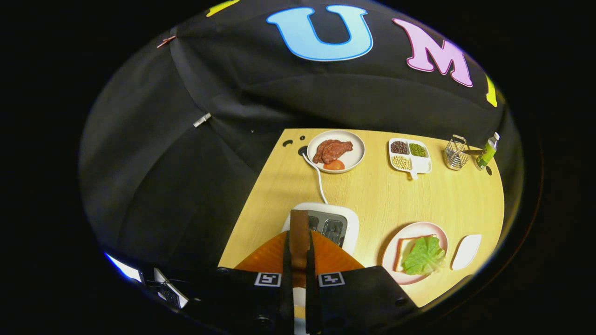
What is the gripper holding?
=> It is holding a flat brown item upright between its orange fingers, possibly a slice of toast.
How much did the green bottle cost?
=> Can't tell from the photo.
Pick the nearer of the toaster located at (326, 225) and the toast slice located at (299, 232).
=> toast slice
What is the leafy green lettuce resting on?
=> The lettuce is on a round plate, along with a piece of bread.
